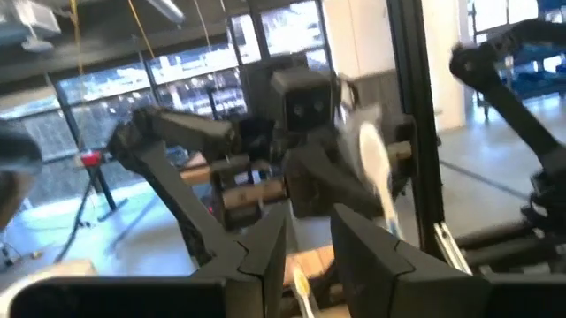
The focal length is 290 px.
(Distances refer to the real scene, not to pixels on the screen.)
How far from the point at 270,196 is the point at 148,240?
123.35 inches

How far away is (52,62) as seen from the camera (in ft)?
13.53

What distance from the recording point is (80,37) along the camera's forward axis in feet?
13.29

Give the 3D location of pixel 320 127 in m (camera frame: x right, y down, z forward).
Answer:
(0.031, -0.030, 0.252)

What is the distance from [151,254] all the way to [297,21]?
3.50m

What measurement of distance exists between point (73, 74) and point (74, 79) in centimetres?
6.3

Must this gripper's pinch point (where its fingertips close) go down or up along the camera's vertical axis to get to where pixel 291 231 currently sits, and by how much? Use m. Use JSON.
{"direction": "down", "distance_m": 0.486}

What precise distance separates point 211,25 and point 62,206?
373.6cm

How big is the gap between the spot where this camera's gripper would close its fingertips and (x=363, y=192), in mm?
76

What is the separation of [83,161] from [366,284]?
4.68 metres

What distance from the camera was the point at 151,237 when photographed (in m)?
3.00

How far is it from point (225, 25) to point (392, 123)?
431.5 cm

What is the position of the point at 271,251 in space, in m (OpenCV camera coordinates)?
(-0.003, 0.021, 0.068)

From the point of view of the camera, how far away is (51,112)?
4.29m

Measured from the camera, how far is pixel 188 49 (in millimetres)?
4097

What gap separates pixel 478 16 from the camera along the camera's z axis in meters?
3.91

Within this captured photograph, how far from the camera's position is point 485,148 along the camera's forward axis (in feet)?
10.73

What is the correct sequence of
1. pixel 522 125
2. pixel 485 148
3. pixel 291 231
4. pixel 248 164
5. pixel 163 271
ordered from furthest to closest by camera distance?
pixel 485 148
pixel 163 271
pixel 291 231
pixel 522 125
pixel 248 164

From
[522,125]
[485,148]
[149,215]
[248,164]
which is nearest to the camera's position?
[248,164]

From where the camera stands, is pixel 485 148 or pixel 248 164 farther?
pixel 485 148

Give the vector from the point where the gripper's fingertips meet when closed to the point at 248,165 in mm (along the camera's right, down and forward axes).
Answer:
(-40, -16, 124)

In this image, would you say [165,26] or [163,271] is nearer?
[163,271]

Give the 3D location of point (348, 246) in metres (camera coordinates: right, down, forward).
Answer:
(0.019, 0.025, 0.084)

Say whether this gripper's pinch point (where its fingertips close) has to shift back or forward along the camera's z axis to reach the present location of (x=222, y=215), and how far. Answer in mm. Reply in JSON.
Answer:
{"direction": "forward", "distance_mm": 114}

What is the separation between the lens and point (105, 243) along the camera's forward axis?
10.196ft

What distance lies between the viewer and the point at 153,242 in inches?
112.37
